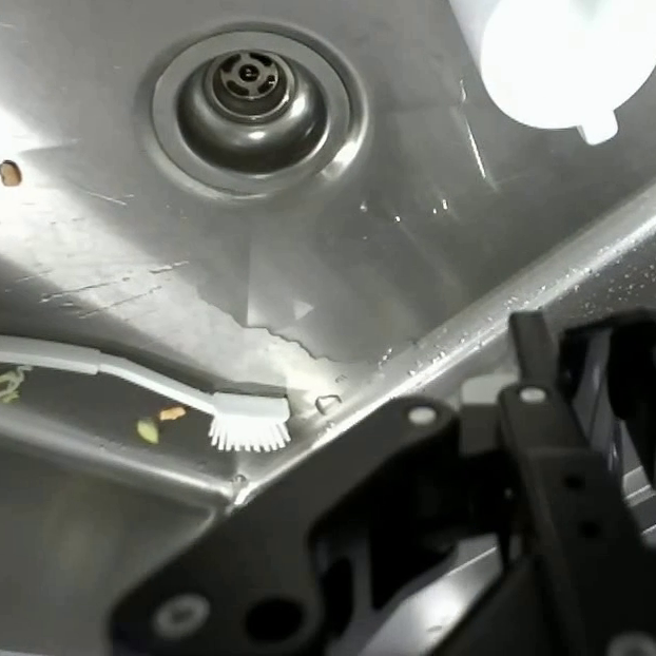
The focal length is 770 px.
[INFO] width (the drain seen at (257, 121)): 11.7 cm
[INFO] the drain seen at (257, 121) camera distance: 45.9 cm
